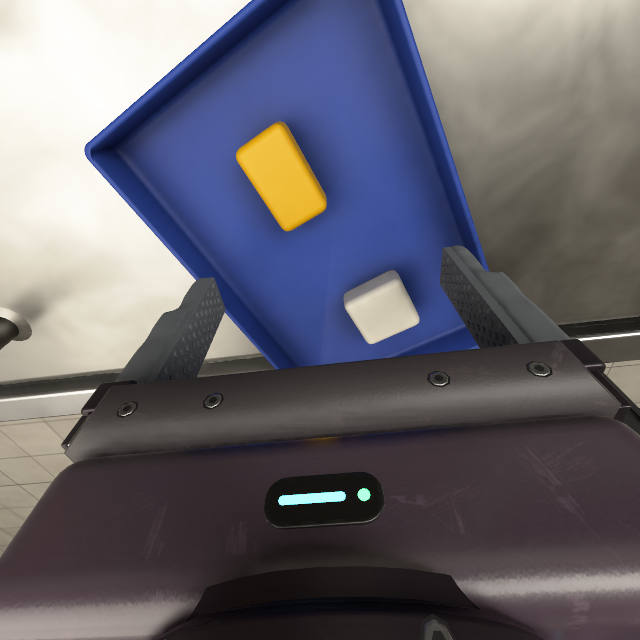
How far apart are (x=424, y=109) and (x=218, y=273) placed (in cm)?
13.5

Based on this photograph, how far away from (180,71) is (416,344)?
196mm

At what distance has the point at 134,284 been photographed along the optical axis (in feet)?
0.685

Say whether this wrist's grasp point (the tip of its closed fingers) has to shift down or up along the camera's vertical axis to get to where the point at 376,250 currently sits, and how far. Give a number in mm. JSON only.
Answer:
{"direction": "up", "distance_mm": 21}

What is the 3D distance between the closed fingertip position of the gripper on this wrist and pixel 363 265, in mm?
41

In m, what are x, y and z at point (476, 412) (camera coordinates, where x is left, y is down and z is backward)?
(-0.030, 0.018, -0.062)

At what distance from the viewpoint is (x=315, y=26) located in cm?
13.4

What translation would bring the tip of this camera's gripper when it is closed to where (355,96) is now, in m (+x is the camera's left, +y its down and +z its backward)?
(-0.012, -0.082, 0.015)

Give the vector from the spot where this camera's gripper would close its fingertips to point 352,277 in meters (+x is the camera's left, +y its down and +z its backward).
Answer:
(-0.016, -0.006, -0.037)

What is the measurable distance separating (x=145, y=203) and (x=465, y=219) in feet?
0.521

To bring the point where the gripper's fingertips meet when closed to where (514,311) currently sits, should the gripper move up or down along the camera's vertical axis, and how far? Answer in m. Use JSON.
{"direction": "down", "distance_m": 0.017}

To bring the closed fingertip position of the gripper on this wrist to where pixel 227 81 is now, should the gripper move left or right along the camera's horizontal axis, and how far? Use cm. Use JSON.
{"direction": "left", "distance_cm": 4.5}

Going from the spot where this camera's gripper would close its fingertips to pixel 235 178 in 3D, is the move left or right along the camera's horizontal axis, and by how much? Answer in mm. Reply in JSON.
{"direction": "left", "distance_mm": 47}

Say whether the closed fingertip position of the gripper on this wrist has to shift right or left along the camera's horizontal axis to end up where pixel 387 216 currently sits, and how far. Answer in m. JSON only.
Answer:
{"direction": "right", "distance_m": 0.033}

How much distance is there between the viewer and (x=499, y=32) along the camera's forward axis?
0.454 feet

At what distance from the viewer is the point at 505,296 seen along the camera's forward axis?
11.2 cm

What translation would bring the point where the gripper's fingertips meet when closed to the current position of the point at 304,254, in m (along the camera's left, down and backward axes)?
(0.013, -0.019, -0.028)

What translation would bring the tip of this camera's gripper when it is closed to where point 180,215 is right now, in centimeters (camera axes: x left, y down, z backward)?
(8.0, -3.7, -1.5)

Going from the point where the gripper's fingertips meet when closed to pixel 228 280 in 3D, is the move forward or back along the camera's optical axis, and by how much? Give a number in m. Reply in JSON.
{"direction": "forward", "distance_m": 0.038}

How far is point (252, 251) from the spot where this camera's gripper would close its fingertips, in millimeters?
55
